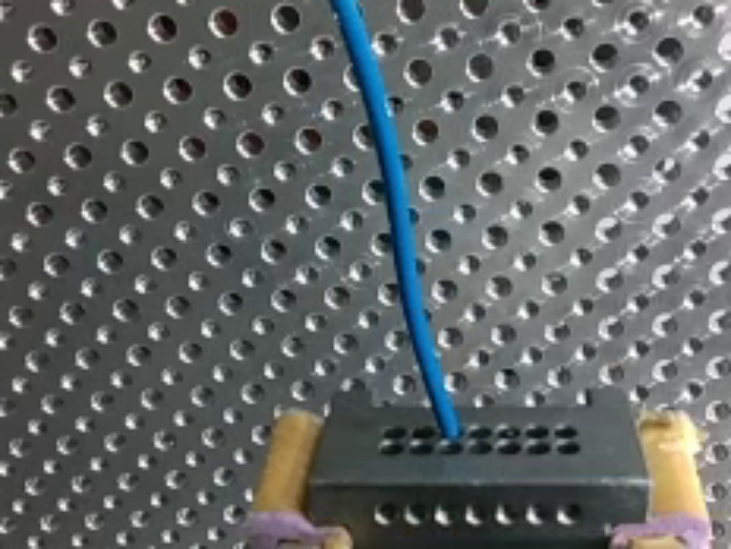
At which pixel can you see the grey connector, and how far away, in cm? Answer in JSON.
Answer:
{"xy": [477, 478], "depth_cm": 10.9}

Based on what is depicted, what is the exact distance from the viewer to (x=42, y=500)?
16.26 inches

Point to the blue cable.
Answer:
(389,175)

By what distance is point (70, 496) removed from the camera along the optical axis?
411mm

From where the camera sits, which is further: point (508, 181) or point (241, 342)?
point (241, 342)

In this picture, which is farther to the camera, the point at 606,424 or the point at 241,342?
the point at 241,342

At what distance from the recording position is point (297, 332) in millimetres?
360

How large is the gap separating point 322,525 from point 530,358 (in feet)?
0.822

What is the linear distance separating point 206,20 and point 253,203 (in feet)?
0.206

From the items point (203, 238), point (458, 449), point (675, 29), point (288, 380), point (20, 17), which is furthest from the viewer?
point (288, 380)

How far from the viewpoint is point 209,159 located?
33.4 centimetres

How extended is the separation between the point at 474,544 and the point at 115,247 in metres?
0.266

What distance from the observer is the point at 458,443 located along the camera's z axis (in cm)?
11.5

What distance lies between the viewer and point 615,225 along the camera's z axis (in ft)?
1.077

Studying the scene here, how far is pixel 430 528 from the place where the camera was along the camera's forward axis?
11.2 cm

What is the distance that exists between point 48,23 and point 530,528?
26.6 centimetres

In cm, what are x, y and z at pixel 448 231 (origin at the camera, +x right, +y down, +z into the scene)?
(2.9, -1.5, 33.3)

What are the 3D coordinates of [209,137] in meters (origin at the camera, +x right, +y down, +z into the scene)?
(-0.052, -0.046, 0.330)

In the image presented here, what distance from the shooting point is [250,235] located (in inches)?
13.57
